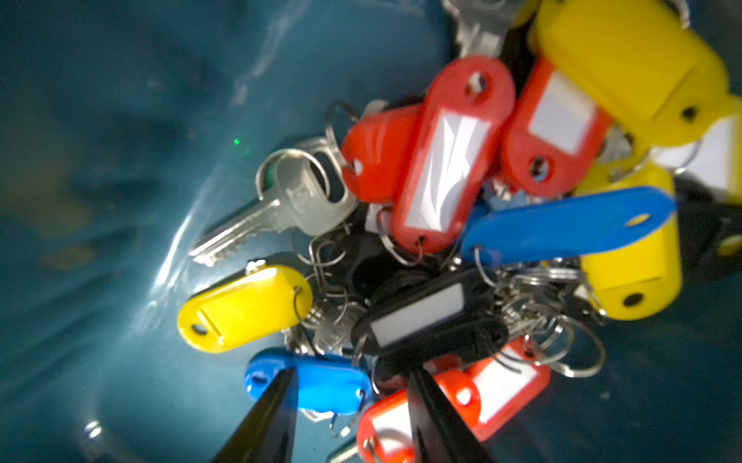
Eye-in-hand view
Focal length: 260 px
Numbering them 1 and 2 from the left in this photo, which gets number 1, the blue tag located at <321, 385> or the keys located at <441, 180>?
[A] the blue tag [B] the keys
[A]
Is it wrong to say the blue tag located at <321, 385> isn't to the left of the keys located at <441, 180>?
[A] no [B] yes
[B]
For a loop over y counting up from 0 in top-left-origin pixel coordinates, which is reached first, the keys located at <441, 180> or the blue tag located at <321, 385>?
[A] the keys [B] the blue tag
[A]
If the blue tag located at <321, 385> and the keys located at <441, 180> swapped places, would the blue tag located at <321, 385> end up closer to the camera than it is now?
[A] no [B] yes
[B]
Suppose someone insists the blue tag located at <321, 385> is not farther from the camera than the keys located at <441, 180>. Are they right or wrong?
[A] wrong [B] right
[A]
